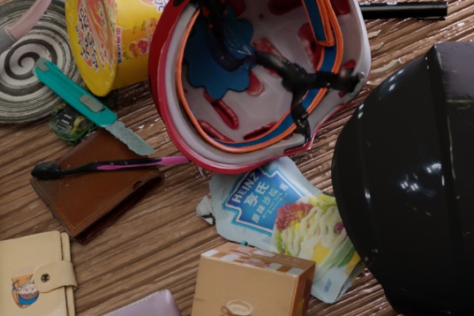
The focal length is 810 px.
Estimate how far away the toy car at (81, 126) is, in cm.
91.6
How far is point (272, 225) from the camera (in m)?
0.817
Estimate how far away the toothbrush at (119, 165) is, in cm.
86.5
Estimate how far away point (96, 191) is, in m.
0.871
